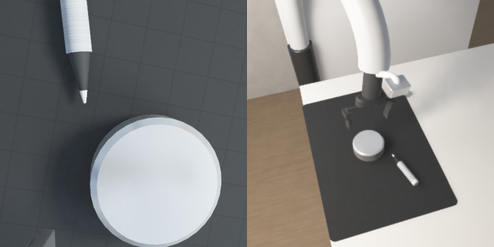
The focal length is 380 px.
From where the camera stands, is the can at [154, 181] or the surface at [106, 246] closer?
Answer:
can at [154, 181]
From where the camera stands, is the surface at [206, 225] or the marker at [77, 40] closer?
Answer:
marker at [77, 40]
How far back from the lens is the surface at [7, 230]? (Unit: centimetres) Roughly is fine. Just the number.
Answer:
27
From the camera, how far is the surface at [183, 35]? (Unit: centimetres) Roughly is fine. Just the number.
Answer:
26
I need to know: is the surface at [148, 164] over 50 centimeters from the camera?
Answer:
no
